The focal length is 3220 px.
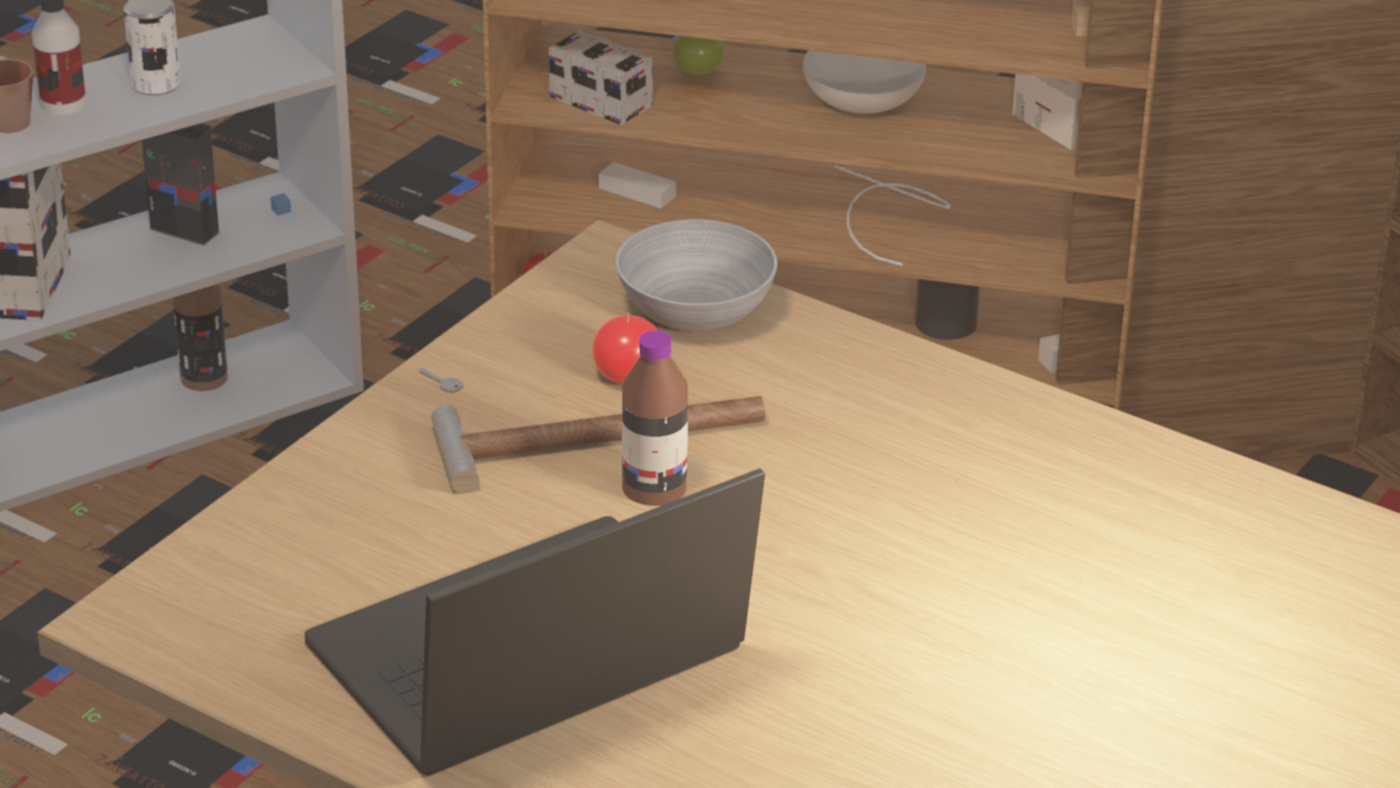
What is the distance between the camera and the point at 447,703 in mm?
2631

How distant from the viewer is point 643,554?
2.661m

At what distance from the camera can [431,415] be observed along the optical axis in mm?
3082

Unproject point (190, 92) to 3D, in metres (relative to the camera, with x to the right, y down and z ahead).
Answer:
(-0.684, -0.405, 4.316)

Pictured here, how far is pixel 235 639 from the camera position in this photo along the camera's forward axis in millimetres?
2823

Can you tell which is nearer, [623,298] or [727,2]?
[623,298]

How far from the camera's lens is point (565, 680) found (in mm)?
2703

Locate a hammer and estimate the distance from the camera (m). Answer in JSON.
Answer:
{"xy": [561, 434], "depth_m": 3.052}

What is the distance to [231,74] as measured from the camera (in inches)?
171.61

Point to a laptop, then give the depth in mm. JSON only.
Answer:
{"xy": [551, 626], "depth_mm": 2648}

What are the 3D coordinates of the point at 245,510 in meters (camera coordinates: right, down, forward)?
(-0.421, 0.108, 2.980)

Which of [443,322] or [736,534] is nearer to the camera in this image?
[736,534]

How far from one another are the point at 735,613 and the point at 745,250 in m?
0.607

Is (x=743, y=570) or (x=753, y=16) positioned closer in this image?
(x=743, y=570)

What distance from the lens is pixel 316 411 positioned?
15.161 ft

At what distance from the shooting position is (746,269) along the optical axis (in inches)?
129.41

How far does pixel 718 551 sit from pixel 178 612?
1.643ft

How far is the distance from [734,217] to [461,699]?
6.180ft

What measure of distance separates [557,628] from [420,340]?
216.1 cm
